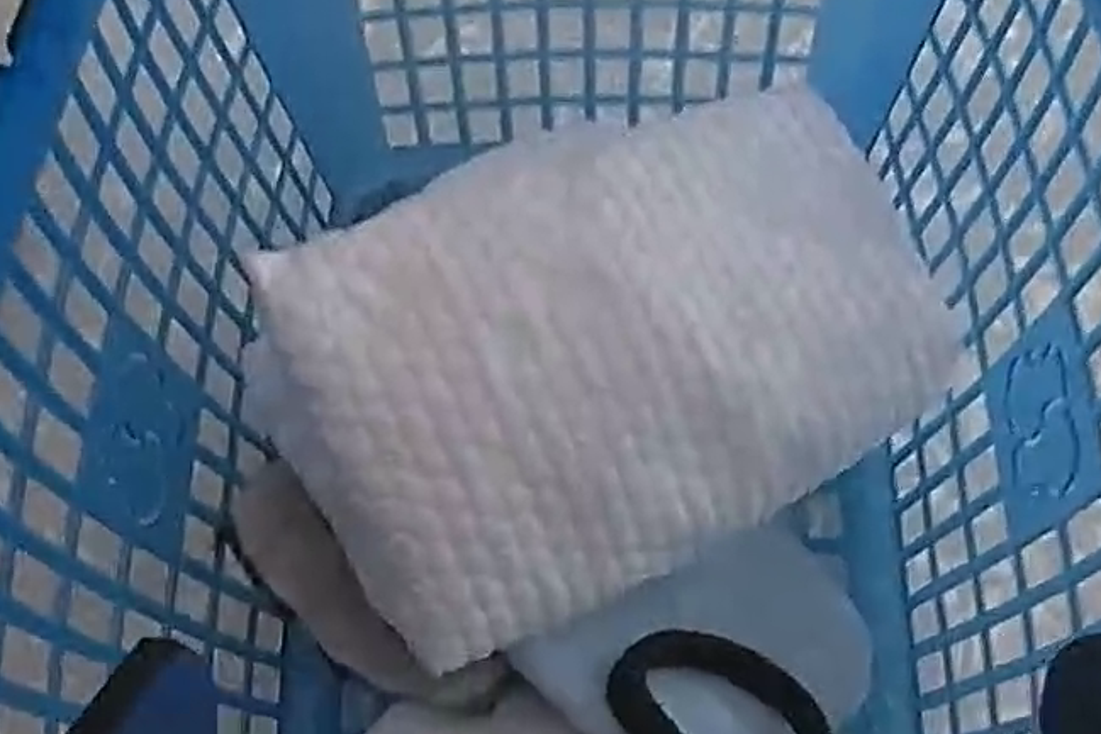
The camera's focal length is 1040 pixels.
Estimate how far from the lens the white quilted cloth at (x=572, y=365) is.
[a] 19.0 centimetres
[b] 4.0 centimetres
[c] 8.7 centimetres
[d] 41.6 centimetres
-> [a]
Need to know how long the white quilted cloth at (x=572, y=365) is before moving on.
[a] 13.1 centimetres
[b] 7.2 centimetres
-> [a]
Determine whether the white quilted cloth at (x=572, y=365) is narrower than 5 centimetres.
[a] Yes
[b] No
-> [b]
